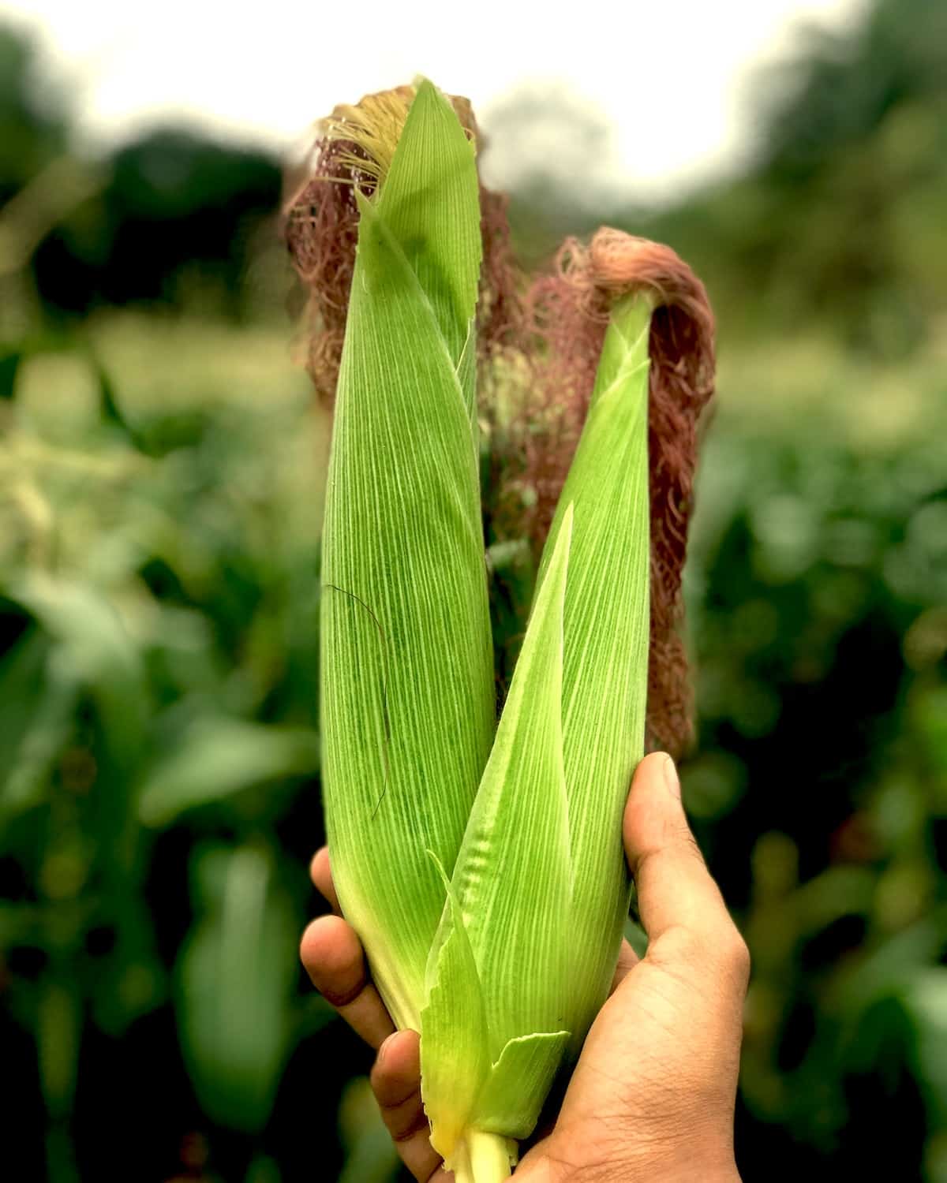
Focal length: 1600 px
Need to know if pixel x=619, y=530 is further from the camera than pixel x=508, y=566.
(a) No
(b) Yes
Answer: a
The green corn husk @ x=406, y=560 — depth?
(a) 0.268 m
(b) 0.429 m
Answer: b
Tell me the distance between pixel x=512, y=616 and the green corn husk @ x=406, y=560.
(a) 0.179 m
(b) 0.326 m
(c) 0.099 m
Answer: c
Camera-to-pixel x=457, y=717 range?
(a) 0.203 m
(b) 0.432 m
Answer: b
